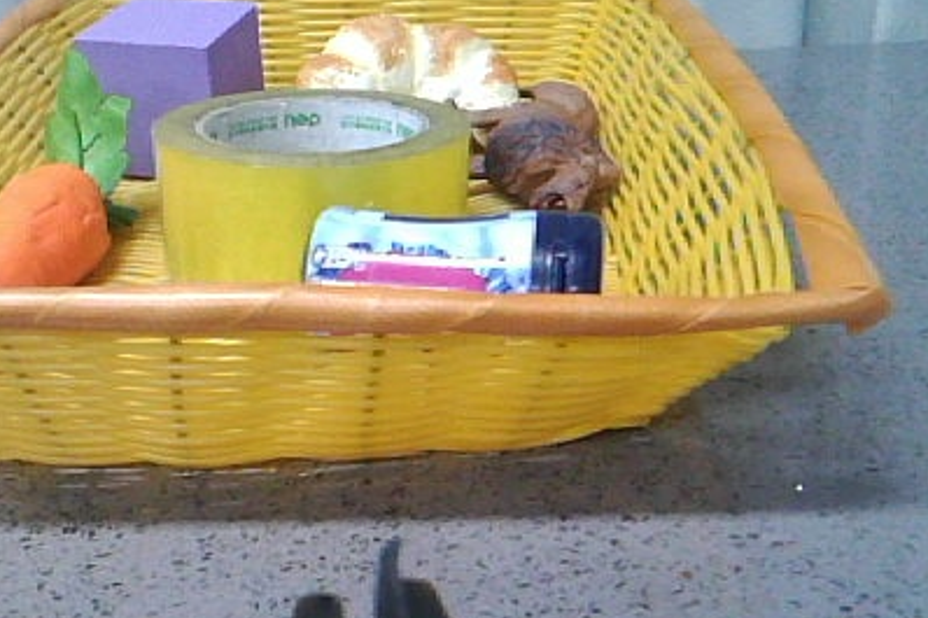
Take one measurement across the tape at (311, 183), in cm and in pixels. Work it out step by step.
Physical size ~ 10.1 cm
Edges: (162, 191), (467, 173)
Size in pixels = sqrt((467 - 162)**2 + (191 - 173)**2) = 306 px
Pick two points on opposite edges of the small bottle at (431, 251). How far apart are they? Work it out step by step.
Physical size ~ 7.7 cm
Edges: (309, 250), (602, 254)
Size in pixels = sqrt((602 - 309)**2 + (254 - 250)**2) = 293 px
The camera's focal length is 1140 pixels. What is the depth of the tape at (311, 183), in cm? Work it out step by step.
Distance = focal length * physical size / size in pixels = 1140 * 10.1 / 306 = 37.6 cm
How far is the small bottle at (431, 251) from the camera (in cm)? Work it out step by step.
Distance = focal length * physical size / size in pixels = 1140 * 7.7 / 293 = 30.0 cm
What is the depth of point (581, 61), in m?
0.557
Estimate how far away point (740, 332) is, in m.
0.248
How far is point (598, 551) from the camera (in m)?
0.266
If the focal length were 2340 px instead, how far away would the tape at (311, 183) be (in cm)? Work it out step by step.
Distance = focal length * physical size / size in pixels = 2340 * 10.1 / 306 = 77.2 cm
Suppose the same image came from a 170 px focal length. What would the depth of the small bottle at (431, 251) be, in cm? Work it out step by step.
Distance = focal length * physical size / size in pixels = 170 * 7.7 / 293 = 4.5 cm
